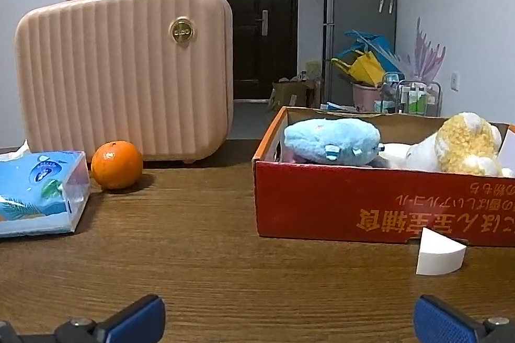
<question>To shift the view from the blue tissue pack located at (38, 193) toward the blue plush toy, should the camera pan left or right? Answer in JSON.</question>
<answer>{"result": "right"}</answer>
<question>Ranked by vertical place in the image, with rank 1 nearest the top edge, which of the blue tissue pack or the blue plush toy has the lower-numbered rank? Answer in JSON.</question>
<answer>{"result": "the blue plush toy"}</answer>
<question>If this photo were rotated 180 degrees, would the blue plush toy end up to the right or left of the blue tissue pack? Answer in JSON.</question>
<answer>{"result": "left"}</answer>
